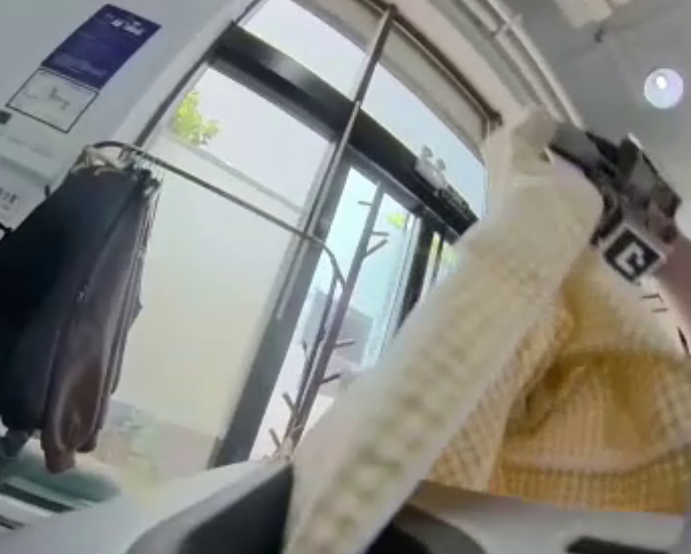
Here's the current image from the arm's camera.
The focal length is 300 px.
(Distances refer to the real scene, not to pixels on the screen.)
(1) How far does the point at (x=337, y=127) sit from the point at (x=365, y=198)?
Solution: 0.49 metres
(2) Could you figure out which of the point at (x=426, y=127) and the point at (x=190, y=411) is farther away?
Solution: the point at (x=426, y=127)
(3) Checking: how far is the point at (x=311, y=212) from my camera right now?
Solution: 1.61 metres
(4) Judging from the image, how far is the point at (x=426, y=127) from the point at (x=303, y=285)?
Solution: 2.09 metres
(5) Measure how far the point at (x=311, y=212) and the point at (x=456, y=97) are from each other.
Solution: 2.81 metres
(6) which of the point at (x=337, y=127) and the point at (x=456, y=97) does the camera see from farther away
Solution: the point at (x=456, y=97)
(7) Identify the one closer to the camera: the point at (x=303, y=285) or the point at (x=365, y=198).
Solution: the point at (x=303, y=285)
